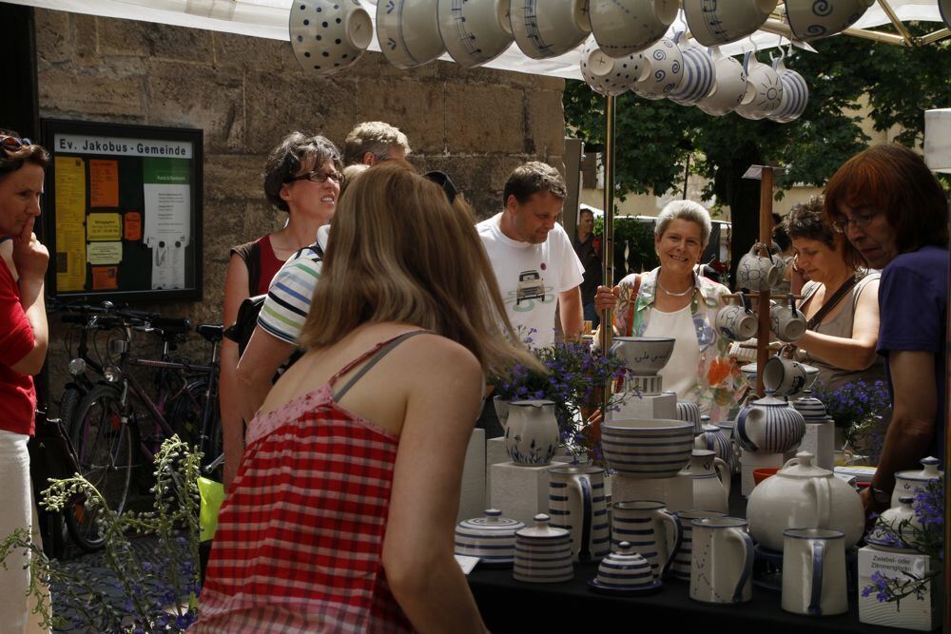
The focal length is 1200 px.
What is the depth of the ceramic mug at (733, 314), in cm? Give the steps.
Opposite edges: (737, 292), (737, 341)
Physical span ≈ 12.2 cm
Span in the image = 341 - 292 = 49 px
Depth = focal length × physical span / span in the image = 1200 × 12.2 / 49 = 298.8 cm
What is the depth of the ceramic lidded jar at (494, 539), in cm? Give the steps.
Opposite edges: (456, 526), (524, 526)
Physical span ≈ 13.3 cm
Span in the image = 524 - 456 = 68 px
Depth = focal length × physical span / span in the image = 1200 × 13.3 / 68 = 234.7 cm
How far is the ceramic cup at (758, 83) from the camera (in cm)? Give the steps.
Opposite edges: (752, 53), (752, 120)
Physical span ≈ 21.5 cm
Span in the image = 120 - 53 = 67 px
Depth = focal length × physical span / span in the image = 1200 × 21.5 / 67 = 385.1 cm
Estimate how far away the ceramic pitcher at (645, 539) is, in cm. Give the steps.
Opposite edges: (659, 502), (659, 577)
Physical span ≈ 14.1 cm
Span in the image = 577 - 502 = 75 px
Depth = focal length × physical span / span in the image = 1200 × 14.1 / 75 = 225.6 cm
